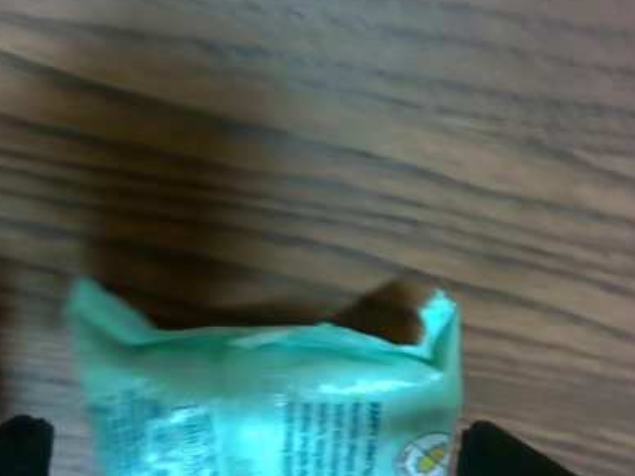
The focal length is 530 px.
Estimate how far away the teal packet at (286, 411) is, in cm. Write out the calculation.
Actual size ≈ 7.0 cm
Opposite edges: (89, 414), (459, 410)
Size in the image = √((459 − 89)² + (414 − 410)²) = 370 px
Distance from the camera = focal length × actual size ÷ size in the image = 530 × 7.0 ÷ 370 = 10.0 cm
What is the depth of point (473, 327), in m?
0.13
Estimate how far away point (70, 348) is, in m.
0.12
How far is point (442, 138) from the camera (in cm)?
11.6
